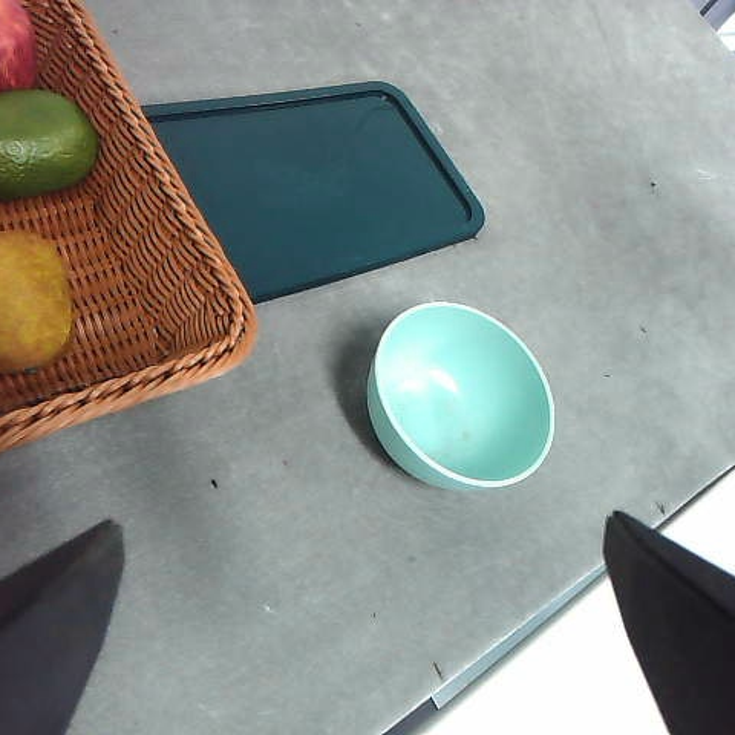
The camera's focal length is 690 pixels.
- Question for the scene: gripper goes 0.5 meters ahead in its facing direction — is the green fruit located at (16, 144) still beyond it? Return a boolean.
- false
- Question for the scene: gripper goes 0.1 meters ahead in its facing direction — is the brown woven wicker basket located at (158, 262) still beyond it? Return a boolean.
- true
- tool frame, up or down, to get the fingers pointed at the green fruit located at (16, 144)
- up
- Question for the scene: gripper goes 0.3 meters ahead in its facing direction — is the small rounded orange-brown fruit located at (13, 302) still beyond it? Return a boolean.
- false
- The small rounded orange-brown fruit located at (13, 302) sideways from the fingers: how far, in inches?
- left by 6.5 inches
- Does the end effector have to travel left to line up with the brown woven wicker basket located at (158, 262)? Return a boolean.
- true
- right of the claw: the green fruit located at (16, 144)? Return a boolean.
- false
